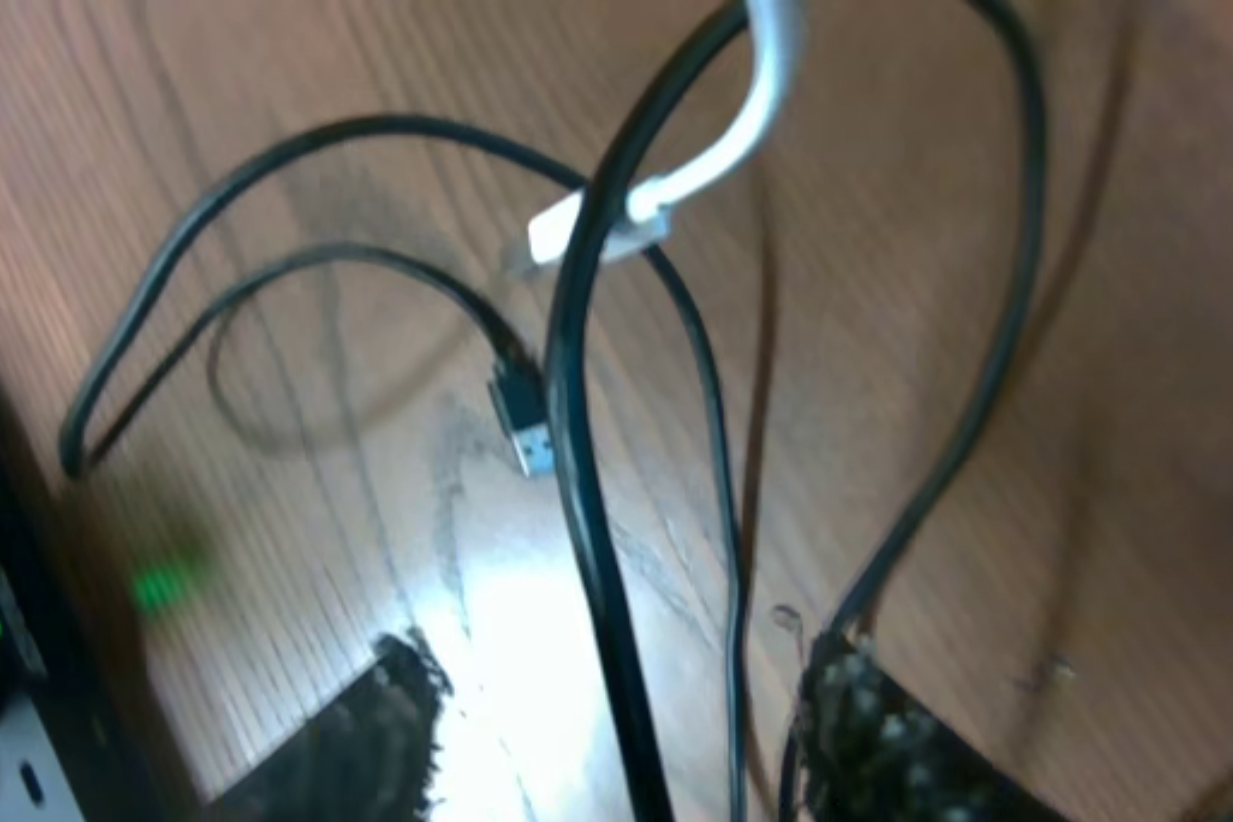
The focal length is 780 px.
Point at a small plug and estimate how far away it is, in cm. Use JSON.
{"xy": [520, 383], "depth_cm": 23.7}
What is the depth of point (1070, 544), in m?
0.20
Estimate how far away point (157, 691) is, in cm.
27.8
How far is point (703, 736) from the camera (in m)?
0.22
